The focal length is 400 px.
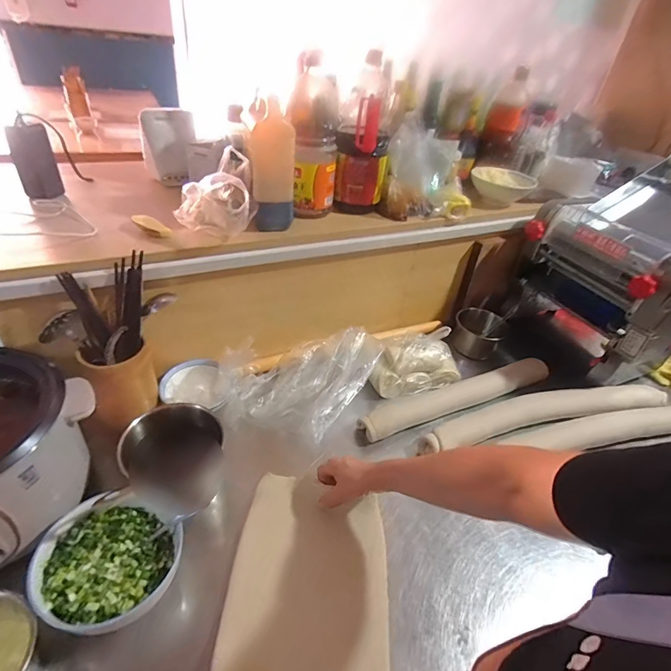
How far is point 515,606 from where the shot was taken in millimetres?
583

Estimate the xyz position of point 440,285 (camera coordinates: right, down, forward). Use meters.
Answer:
(0.279, -0.133, 1.059)

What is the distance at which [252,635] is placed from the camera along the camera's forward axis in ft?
1.664

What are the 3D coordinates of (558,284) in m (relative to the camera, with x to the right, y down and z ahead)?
(0.597, -0.137, 1.071)

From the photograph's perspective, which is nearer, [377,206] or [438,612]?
[438,612]

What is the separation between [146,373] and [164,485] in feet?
0.641

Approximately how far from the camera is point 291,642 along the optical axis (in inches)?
20.17

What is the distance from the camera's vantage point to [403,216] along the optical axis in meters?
0.883

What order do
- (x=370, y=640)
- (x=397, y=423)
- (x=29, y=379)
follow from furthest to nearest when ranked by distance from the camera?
1. (x=397, y=423)
2. (x=29, y=379)
3. (x=370, y=640)

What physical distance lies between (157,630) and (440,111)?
115.6 cm

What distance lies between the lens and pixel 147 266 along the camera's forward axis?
25.79 inches

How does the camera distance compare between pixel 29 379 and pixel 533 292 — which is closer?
pixel 29 379

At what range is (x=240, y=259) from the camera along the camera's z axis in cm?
74.3

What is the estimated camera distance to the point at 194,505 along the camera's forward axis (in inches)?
26.05

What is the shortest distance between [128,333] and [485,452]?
0.578 metres

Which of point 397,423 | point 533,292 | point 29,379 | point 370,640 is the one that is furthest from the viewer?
point 533,292

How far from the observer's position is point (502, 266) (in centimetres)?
108.0

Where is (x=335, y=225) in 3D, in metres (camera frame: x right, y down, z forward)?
(0.001, -0.229, 0.836)

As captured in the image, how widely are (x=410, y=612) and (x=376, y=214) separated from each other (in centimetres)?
74.2

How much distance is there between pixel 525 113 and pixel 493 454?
1.119m

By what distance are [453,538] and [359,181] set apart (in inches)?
27.73

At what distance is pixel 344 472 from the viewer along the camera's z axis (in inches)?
24.64

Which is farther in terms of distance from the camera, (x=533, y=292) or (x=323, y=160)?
(x=533, y=292)
